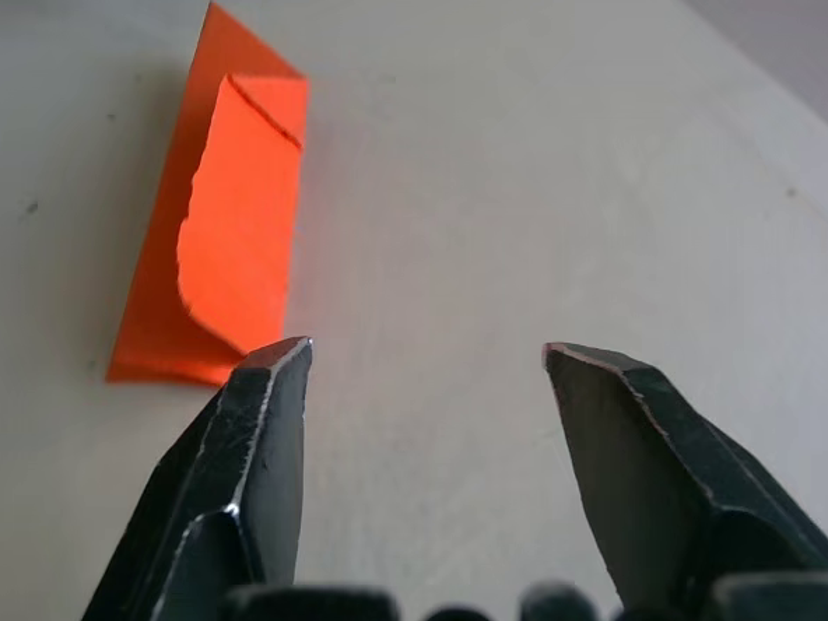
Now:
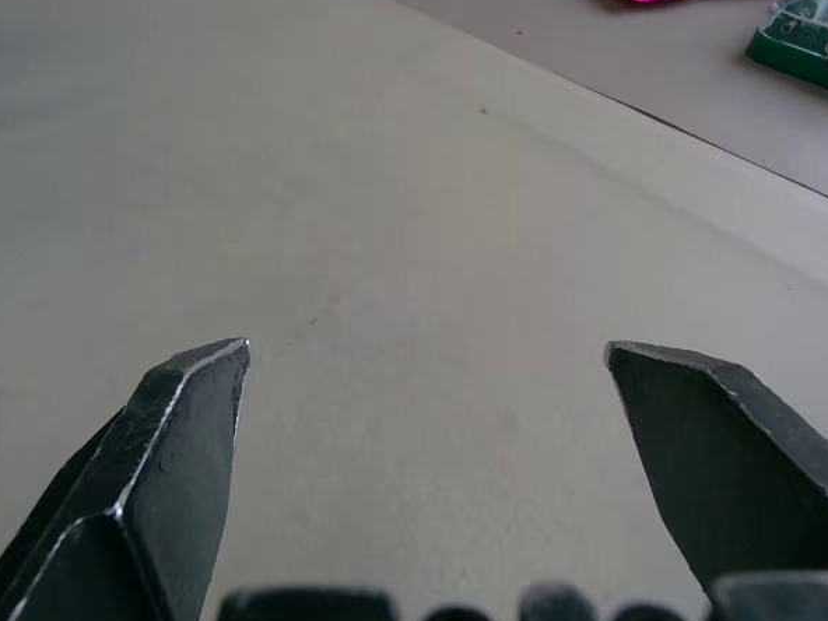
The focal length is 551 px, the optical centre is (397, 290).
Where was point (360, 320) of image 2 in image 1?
hidden
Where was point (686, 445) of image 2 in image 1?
on the gripper
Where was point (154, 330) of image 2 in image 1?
[401, 372]
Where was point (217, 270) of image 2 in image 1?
[470, 319]
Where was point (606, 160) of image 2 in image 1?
out of view
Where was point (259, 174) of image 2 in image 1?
[522, 214]
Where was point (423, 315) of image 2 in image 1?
hidden
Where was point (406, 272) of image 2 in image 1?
hidden
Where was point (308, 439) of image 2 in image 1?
[552, 566]
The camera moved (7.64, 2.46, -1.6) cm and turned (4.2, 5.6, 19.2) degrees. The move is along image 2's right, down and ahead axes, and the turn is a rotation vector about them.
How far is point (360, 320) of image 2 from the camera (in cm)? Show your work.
Same point in image 1: hidden, so can't triangulate
Estimated depth ≈ 18.5 cm
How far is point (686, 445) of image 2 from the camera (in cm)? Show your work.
Same point in image 1: it moves with the camera, so can't triangulate
Estimated depth ≈ 7.9 cm
